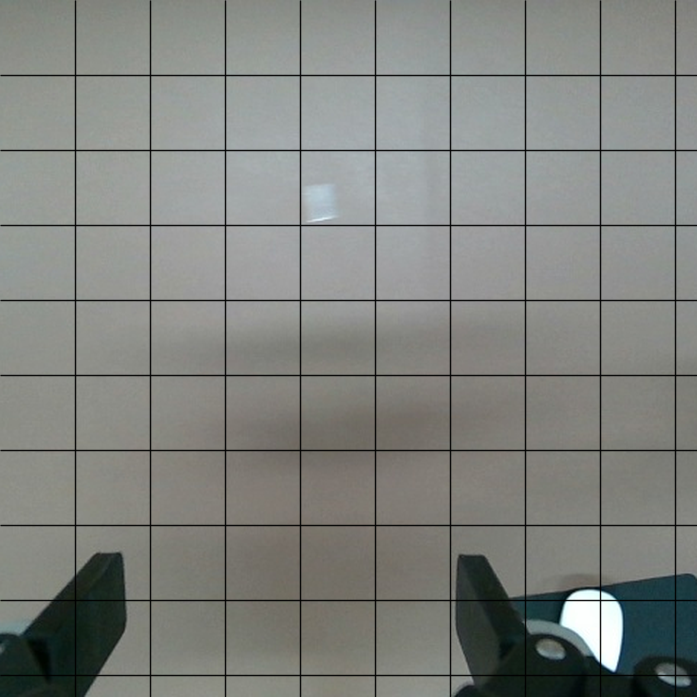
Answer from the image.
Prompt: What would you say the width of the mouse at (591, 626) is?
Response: about 65 millimeters

